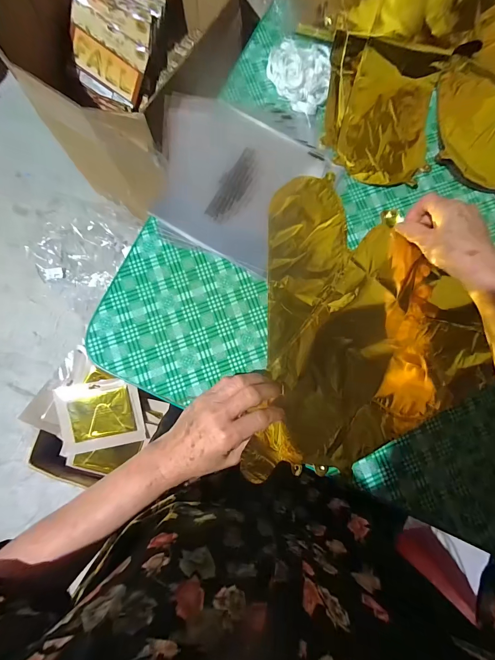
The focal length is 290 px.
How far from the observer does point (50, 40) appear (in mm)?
708

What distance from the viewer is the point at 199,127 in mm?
412

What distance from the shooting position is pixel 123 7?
2.413ft

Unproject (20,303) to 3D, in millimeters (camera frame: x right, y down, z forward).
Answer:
(-806, -95, 1041)

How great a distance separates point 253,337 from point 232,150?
0.261 meters

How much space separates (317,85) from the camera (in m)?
0.429

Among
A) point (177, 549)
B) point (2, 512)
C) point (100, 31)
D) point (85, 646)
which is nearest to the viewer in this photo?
point (85, 646)

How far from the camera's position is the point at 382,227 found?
411 millimetres

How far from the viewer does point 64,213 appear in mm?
1131

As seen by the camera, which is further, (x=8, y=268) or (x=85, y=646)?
(x=8, y=268)

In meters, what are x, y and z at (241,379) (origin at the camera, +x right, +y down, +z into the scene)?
(-0.006, 0.056, 0.329)

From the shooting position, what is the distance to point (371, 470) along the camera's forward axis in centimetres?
35.8

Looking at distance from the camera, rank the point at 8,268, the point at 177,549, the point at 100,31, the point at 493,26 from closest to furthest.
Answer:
the point at 177,549 < the point at 493,26 < the point at 100,31 < the point at 8,268

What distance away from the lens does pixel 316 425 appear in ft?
1.192

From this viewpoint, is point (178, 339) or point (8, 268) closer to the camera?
point (178, 339)

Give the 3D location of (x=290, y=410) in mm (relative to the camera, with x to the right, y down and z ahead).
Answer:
(53, 100, 364)

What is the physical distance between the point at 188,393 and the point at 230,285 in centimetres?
15.0

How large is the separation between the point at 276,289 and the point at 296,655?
331 millimetres

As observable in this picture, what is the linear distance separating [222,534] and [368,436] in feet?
0.674

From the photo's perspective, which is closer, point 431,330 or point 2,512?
point 431,330

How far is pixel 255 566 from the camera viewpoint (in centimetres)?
23.6

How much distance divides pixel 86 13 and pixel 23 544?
3.572 feet

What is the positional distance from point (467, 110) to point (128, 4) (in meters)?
0.848
